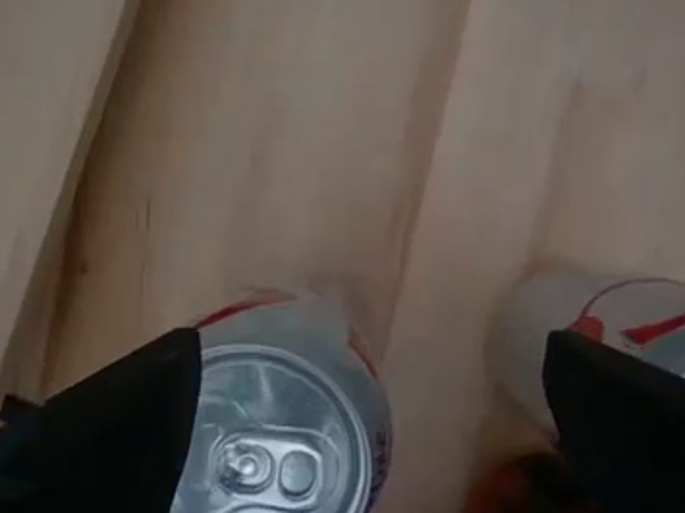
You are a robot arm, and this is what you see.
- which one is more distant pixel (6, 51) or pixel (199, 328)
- Pixel (6, 51)
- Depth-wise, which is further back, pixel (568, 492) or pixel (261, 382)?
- Pixel (568, 492)
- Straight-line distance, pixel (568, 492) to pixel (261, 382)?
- 124mm
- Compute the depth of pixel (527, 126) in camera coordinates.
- 254mm
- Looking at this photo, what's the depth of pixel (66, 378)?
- 261mm
